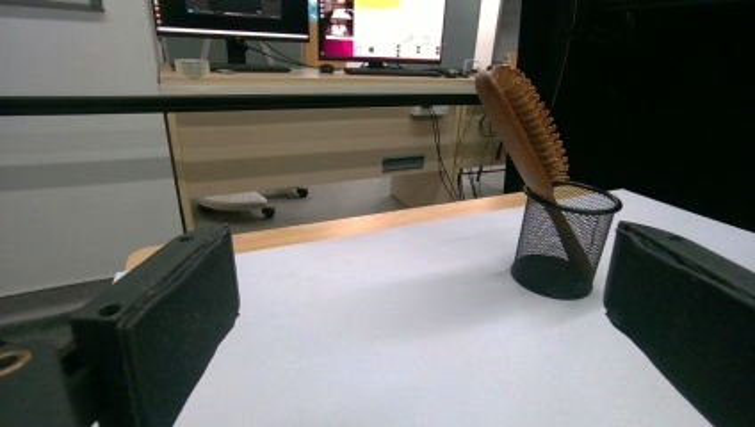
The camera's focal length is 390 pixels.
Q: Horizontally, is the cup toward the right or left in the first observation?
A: right
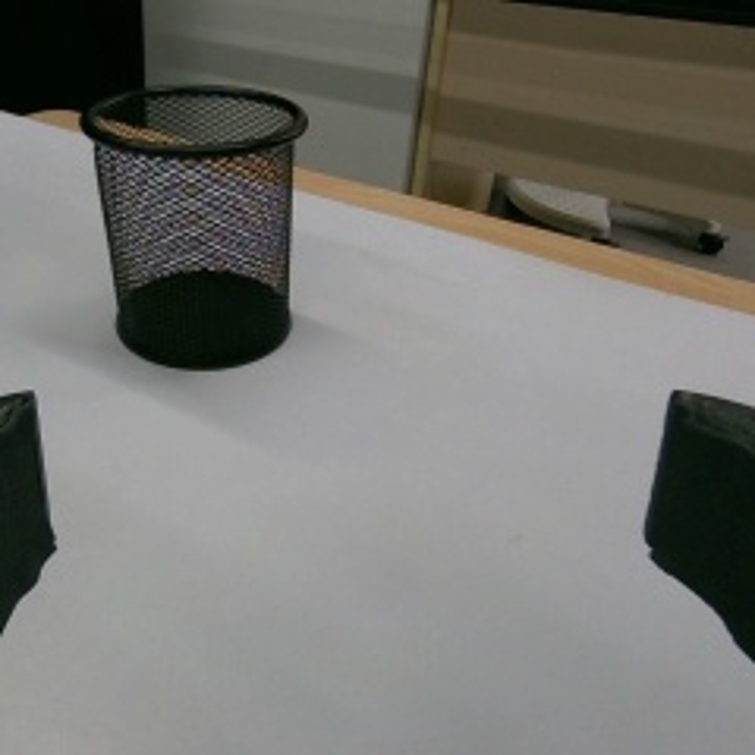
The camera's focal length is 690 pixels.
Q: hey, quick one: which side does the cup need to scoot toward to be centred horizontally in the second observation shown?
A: right
